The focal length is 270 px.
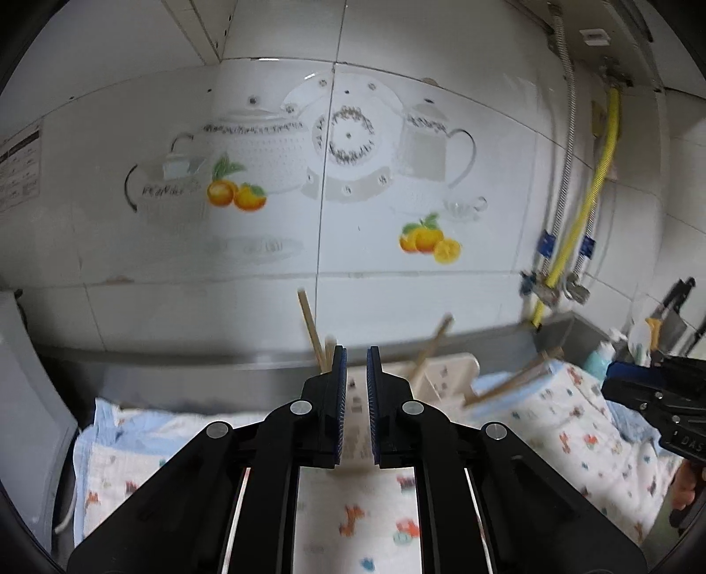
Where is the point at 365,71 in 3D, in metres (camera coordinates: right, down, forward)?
(0.011, -0.236, 0.232)

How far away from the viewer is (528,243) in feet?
1.321

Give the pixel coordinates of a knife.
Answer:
(670, 318)

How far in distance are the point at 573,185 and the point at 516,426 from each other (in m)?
0.470

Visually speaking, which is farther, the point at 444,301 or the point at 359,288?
the point at 444,301

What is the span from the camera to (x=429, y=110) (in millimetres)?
269

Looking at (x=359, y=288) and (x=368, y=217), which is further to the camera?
(x=359, y=288)

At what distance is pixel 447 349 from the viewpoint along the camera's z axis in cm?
40.5

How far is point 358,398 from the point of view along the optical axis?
0.905ft

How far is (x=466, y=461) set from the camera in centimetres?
6.2

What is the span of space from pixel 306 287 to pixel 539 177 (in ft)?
1.356

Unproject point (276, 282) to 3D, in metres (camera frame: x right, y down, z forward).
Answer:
(-0.092, -0.004, 0.309)

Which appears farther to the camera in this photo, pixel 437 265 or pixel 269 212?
pixel 437 265

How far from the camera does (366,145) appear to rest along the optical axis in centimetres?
27.1

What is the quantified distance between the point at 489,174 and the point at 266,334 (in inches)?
14.75

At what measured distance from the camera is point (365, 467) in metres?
0.292

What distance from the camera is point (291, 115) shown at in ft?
0.772

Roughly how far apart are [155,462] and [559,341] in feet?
2.851
